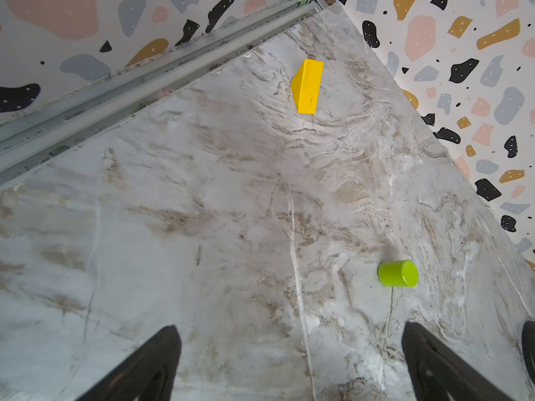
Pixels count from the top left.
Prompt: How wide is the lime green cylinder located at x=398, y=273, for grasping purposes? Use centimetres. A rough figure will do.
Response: I'd say 3 centimetres.

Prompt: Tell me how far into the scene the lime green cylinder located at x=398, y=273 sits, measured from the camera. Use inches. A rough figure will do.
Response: Maybe 11 inches.

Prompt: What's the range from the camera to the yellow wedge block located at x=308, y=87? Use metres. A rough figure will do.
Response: Somewhere near 0.29 metres.

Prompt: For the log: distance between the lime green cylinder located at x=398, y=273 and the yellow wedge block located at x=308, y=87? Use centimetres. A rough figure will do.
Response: I get 24 centimetres.

